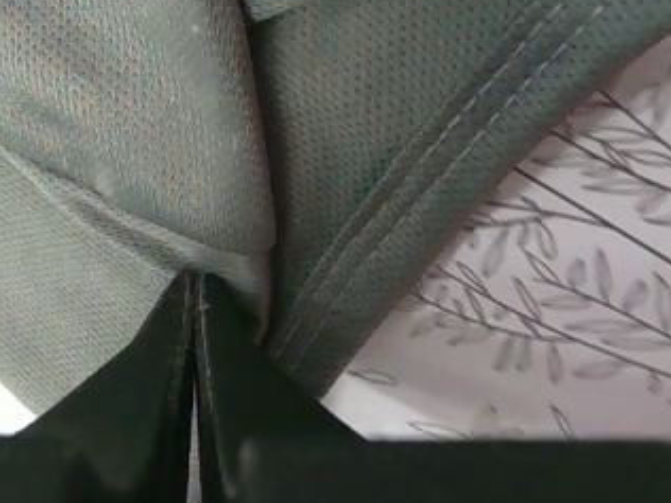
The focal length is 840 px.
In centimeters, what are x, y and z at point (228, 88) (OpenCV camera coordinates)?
(-1.4, -2.2, 11.1)

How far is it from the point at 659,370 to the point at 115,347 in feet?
0.298

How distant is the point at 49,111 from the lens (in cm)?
12.1

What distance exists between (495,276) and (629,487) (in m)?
0.086

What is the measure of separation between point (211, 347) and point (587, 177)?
5.1 centimetres

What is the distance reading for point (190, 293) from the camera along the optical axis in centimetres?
12.9

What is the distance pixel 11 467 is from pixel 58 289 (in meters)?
0.127

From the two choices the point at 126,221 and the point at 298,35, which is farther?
the point at 126,221

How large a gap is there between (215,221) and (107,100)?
0.024 meters

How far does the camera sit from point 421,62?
0.105 metres

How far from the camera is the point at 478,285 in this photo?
12.3 cm

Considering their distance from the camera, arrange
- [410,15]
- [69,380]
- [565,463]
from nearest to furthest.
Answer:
1. [565,463]
2. [410,15]
3. [69,380]

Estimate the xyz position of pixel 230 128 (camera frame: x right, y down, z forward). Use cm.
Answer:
(-1.5, -1.7, 11.5)

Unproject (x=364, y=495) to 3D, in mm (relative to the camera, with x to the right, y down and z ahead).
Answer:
(1, 9, 34)

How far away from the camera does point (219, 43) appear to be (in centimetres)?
10.7

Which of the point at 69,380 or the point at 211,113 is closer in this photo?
the point at 211,113

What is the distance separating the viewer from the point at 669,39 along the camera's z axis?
0.092 m

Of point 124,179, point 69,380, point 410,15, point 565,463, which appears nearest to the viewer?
point 565,463

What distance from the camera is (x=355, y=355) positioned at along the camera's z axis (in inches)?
5.63

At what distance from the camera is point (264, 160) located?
0.120 m

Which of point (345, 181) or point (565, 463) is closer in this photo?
point (565, 463)

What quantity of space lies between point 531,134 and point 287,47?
3.3cm

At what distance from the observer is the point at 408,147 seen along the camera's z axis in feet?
0.369
